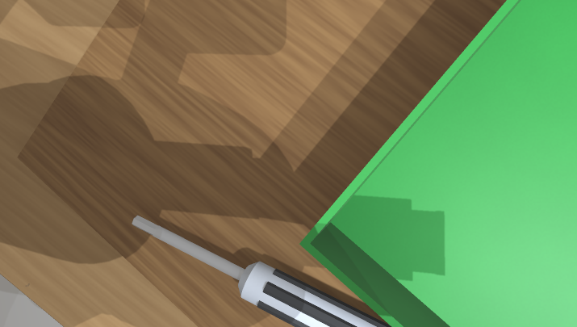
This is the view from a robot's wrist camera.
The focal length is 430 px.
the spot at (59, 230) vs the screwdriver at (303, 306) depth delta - 4.4 centimetres
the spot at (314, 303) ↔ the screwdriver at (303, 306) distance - 0.4 centimetres
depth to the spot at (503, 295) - 14.3 centimetres
